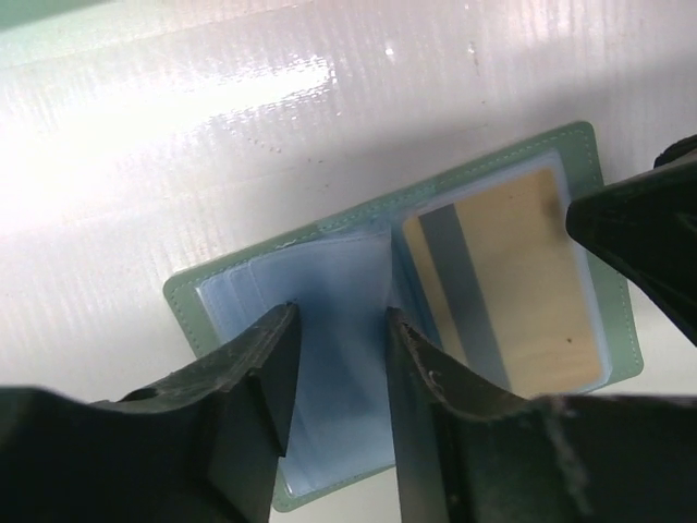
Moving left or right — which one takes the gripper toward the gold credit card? right
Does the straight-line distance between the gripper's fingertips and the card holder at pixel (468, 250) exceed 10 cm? Nope.
